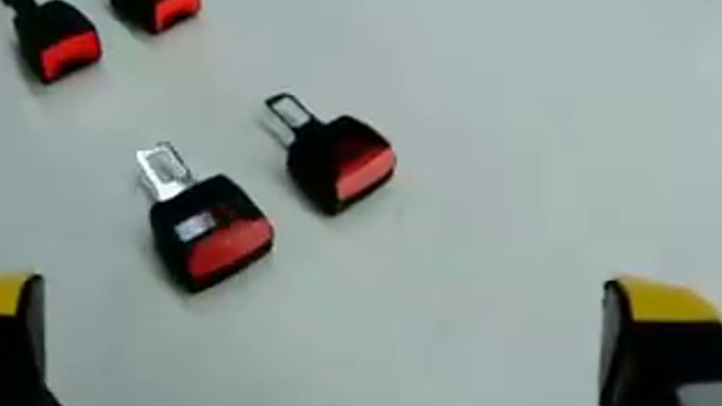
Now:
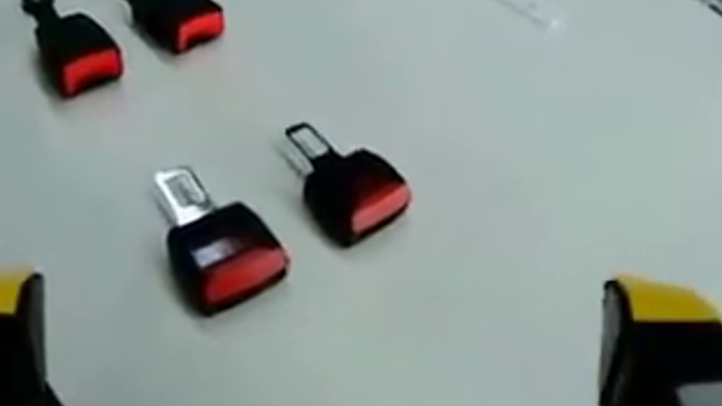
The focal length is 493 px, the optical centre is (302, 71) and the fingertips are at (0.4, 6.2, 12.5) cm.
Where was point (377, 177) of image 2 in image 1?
[360, 142]
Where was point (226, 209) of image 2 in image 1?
[207, 182]
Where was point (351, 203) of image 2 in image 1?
[335, 170]
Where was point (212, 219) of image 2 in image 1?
[193, 192]
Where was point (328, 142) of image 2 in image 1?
[309, 111]
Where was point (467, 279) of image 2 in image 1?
[458, 246]
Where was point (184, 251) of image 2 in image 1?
[167, 227]
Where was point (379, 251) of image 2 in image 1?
[366, 219]
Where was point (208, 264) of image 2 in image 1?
[191, 238]
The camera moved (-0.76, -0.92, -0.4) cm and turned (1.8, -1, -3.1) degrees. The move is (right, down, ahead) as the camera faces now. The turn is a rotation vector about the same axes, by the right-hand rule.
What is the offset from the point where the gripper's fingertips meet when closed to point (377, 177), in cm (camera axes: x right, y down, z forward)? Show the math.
Match in image 1: (360, 142)
Lens distortion: too large to triangulate
Depth by eye ≈ 27.2 cm
Right of the camera ≈ 4.2 cm
Down from the camera ≈ 6.0 cm
From the fingertips = (right, down, depth) - fingertips = (4.2, 6.0, 27.2) - (0.4, 6.2, 12.5) = (3.8, -0.2, 14.7) cm
Would the fingertips close on that exact spot? no
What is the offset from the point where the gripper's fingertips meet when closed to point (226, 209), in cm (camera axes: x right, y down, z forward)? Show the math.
Match in image 1: (207, 182)
Lens distortion: small
Corrected for the turn = (207, 182) rotated by (-1.8, 1, 3.1) degrees = (209, 193)
Disparity in x = 209 - 226 = -17 px
Pixels from centre = 209 - 302 = -93 px
Depth = (focal length * move right - pixels from centre * move ahead) / disparity = (493 * (-0.76) - (-93) * (-0.4)) / (-17) = (-374.68 - 37.2) / (-17) = -411.88 / (-17) = 24.2 cm
Right of the camera ≈ -3.9 cm
Down from the camera ≈ 7.1 cm
From the fingertips = (right, down, depth) - fingertips = (-3.9, 7.1, 24.2) - (0.4, 6.2, 12.5) = (-4.3, 0.9, 11.7) cm
Would the fingertips close on that exact spot? no
